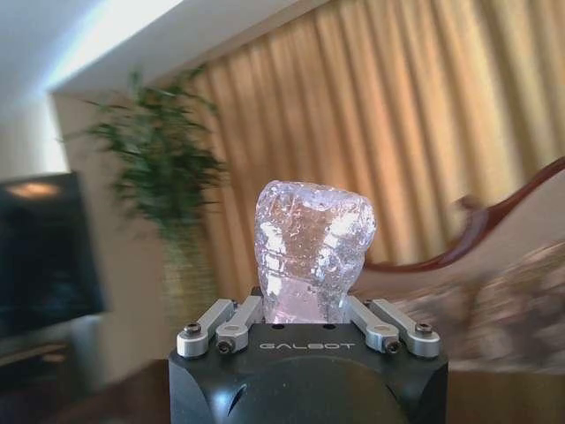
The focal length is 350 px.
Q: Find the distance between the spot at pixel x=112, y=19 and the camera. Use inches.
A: 79.8 in
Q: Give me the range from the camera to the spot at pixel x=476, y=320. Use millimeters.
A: 1283 mm
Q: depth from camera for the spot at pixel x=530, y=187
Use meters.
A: 1.385 m
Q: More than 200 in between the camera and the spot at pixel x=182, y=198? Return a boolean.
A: False
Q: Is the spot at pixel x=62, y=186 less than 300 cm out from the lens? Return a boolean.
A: True
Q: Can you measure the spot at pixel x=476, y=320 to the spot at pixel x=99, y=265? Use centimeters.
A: 213.9 cm
